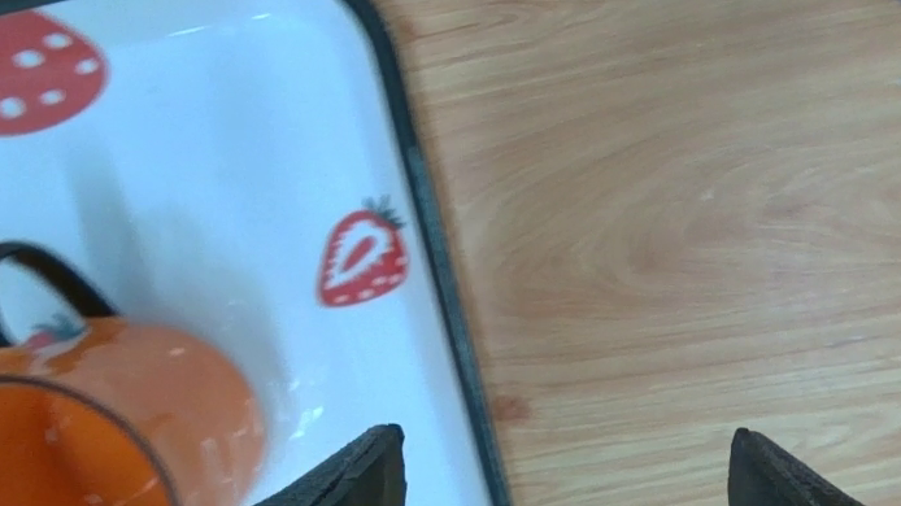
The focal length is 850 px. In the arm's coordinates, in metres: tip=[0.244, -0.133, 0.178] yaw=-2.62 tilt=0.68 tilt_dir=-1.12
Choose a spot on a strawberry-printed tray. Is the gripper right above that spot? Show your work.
Strawberry-printed tray: at (440, 319)
Where the gripper would land: (541, 307)
Offset right in the image ≈ -0.038 m
Offset up in the image ≈ -0.004 m
Image right, in the arm's axes = (cos(yaw), sin(yaw)) = (cos(-2.62), sin(-2.62)) = (-0.867, -0.498)
Image up, in the arm's axes = (-sin(yaw), cos(yaw)) = (0.498, -0.867)
Move = offset right × image right + offset up × image up = -0.038 × (-0.867, -0.498) + (-0.004) × (0.498, -0.867) = (0.031, 0.022) m
Goal = tip + move = (0.244, -0.133) + (0.031, 0.022) = (0.275, -0.111) m
Distance to move = √(0.031² + 0.022²) = 0.038 m
Lined up (within 0.02 m)? 0.038 ≥ 0.02, so no
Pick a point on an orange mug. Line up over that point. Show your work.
Orange mug: at (59, 454)
Where the gripper would land: (541, 307)
Offset right in the image ≈ -0.177 m
Offset up in the image ≈ -0.053 m
Image right, in the arm's axes = (cos(yaw), sin(yaw)) = (cos(-2.62), sin(-2.62)) = (-0.867, -0.498)
Image up, in the arm's axes = (-sin(yaw), cos(yaw)) = (0.498, -0.867)
Move = offset right × image right + offset up × image up = -0.177 × (-0.867, -0.498) + (-0.053) × (0.498, -0.867) = (0.127, 0.134) m
Goal = tip + move = (0.244, -0.133) + (0.127, 0.134) = (0.371, 0.001) m
Distance to move = √(0.127² + 0.134²) = 0.185 m
Lined up before the move (within 0.02 m)? 0.185 ≥ 0.02, so no
